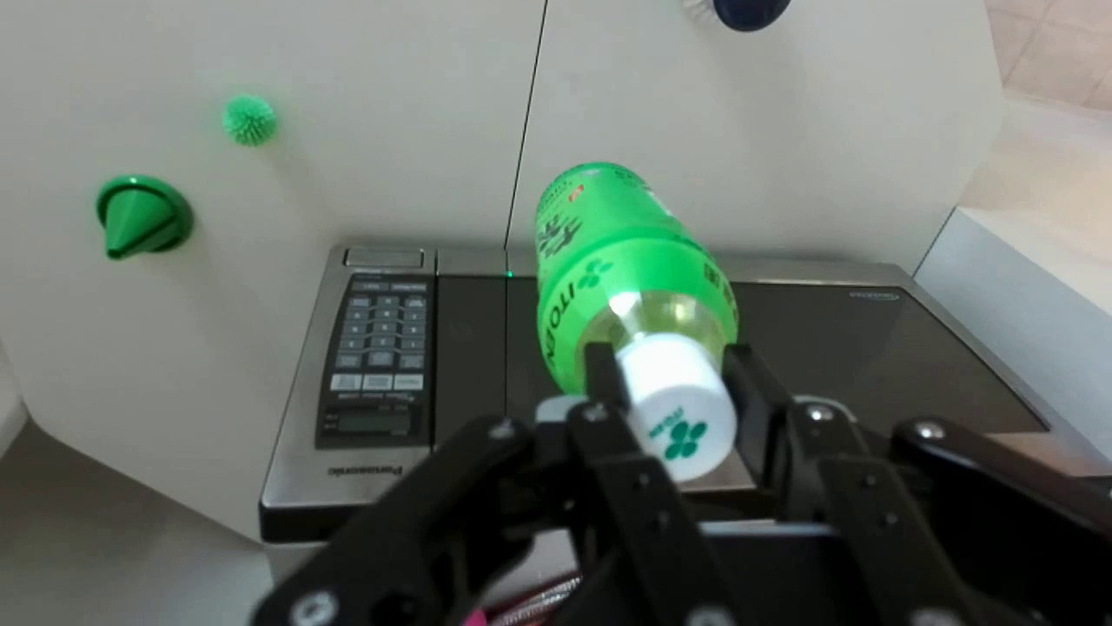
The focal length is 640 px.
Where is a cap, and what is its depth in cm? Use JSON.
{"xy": [681, 407], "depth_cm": 15.6}
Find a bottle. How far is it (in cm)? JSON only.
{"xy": [635, 289], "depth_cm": 18.3}
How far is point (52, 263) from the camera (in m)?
0.550
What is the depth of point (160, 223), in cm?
50.3
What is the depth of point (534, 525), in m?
0.121
